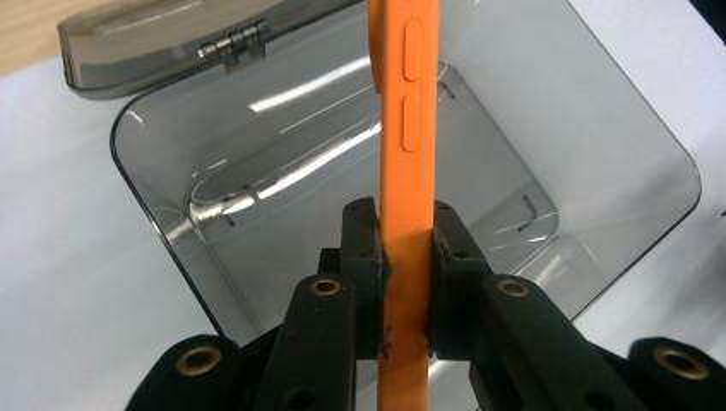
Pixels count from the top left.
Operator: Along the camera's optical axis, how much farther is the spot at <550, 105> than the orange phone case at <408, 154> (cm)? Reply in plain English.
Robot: Relative to the camera, the spot at <550, 105> is deeper than the orange phone case at <408, 154> by 15.6 centimetres.
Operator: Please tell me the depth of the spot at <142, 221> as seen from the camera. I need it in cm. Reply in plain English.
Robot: From where the picture was taken, the spot at <142, 221> is about 22.1 centimetres away.
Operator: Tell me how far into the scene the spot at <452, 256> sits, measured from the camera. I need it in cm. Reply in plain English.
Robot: The camera sees the spot at <452, 256> at a depth of 7.8 centimetres.
